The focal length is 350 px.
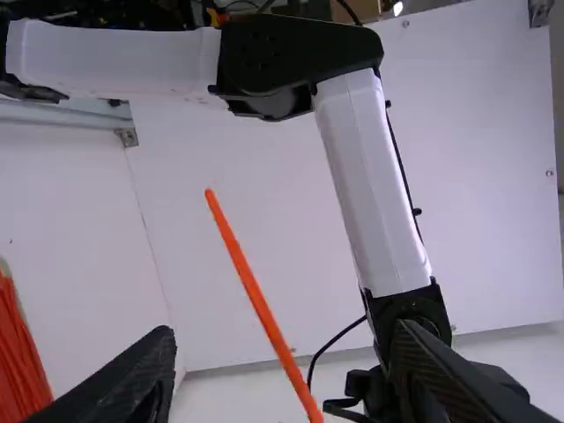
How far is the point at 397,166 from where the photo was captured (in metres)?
0.27

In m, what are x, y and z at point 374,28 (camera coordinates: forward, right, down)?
(0.749, 0.201, -0.409)

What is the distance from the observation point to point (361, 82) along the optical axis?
0.871ft

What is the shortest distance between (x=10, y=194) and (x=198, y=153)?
399 mm

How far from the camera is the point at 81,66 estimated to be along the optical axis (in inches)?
11.48

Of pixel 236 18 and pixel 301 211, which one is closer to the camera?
pixel 236 18

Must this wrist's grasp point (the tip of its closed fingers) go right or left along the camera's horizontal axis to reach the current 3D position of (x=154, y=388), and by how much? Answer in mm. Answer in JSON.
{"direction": "left", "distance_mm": 31}

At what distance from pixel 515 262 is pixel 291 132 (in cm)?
62.4

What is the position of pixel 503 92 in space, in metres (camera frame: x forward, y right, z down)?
(0.758, 0.488, -0.274)

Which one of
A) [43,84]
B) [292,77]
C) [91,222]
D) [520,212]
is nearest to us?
[292,77]

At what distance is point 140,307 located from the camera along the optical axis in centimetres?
77.9

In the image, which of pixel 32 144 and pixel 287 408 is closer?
pixel 32 144

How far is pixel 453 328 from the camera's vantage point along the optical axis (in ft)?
2.83

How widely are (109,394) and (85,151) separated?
0.73 metres

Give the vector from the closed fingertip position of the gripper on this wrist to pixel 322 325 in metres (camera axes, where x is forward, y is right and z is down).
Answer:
(0.795, 0.102, 0.249)

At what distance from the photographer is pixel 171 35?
11.20 inches

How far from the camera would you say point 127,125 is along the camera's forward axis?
2.590 feet

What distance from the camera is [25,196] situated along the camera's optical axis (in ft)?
1.70

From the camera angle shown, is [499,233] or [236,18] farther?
[499,233]

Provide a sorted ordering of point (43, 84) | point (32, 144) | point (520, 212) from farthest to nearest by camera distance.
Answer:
1. point (520, 212)
2. point (32, 144)
3. point (43, 84)

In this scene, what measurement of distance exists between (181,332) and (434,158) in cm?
77.1

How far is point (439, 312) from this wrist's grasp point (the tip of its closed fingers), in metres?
0.21

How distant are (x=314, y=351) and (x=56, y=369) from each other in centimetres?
58.8

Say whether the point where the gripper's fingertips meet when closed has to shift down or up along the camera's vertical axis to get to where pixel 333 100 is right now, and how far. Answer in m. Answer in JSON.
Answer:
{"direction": "up", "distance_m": 0.124}

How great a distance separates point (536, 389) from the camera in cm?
69.5

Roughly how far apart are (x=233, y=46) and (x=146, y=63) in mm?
79

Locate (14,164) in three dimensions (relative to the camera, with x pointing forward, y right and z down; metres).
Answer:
(0.507, -0.398, -0.076)
